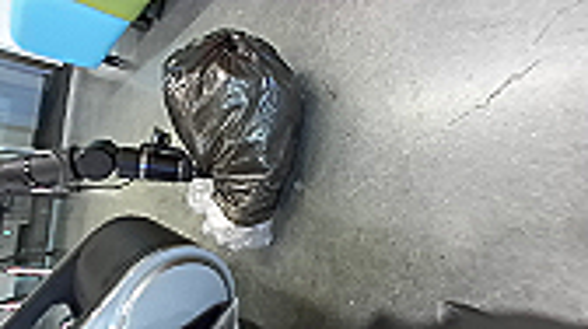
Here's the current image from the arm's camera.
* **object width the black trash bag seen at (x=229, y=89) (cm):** 20
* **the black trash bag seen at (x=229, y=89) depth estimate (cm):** 48
